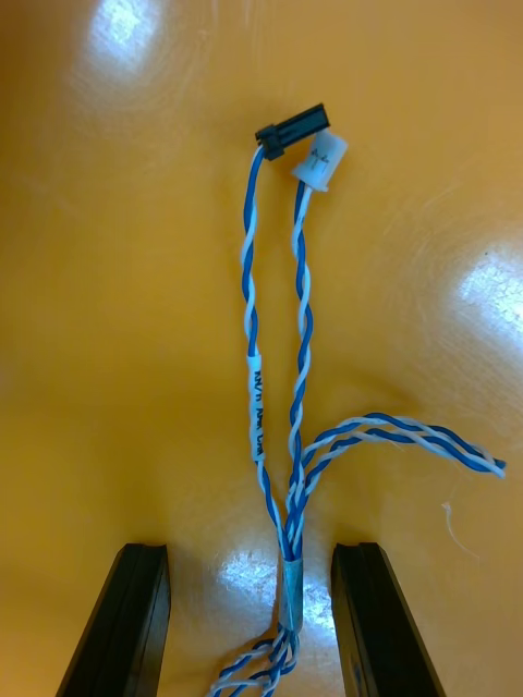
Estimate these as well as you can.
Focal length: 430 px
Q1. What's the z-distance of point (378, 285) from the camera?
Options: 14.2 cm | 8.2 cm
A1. 8.2 cm

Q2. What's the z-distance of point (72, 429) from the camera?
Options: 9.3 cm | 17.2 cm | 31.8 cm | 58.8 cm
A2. 9.3 cm

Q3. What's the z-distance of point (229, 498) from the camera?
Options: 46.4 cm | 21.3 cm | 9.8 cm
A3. 9.8 cm

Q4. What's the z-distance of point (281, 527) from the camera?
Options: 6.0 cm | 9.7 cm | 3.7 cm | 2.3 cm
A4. 9.7 cm

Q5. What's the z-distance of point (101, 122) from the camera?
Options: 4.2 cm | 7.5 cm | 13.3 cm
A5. 7.5 cm

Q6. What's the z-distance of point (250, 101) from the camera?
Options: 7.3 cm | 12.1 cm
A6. 7.3 cm

